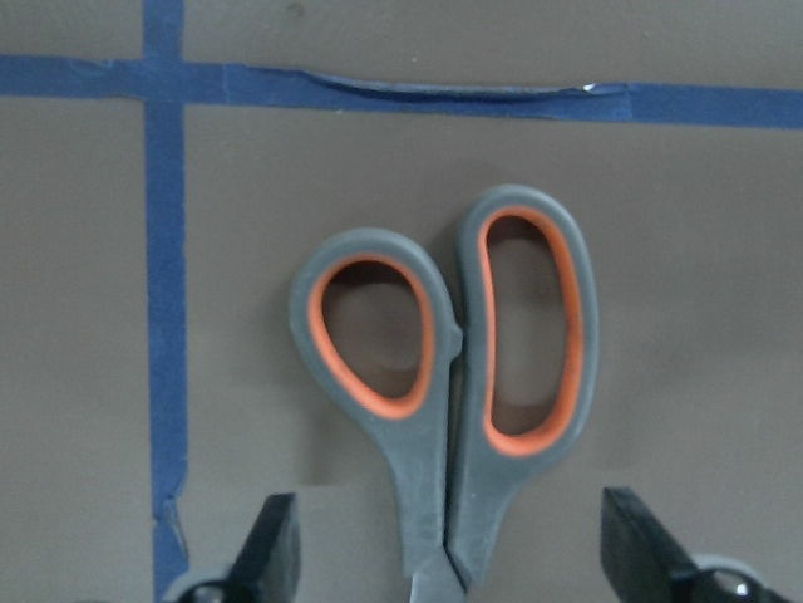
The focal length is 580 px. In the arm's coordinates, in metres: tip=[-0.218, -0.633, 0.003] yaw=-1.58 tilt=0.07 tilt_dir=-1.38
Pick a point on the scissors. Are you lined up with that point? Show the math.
Scissors: at (453, 509)
Where the gripper would land: (447, 513)
Gap right in the image ≈ 0.001 m
Gap up in the image ≈ 0.004 m
Image right, in the arm's axes = (cos(yaw), sin(yaw)) = (cos(-1.58), sin(-1.58)) = (-0.009, -1.000)
Image up, in the arm's axes = (-sin(yaw), cos(yaw)) = (1.000, -0.009)
Move = gap right × image right + gap up × image up = 0.001 × (-0.009, -1.000) + 0.004 × (1.000, -0.009) = (0.004, -0.001) m
Target = tip + move = (-0.218, -0.633) + (0.004, -0.001) = (-0.214, -0.634) m
Distance to move = √(0.004² + (-0.001)²) = 0.004 m
Lined up (within 0.02 m)? 0.004 < 0.02, so yes
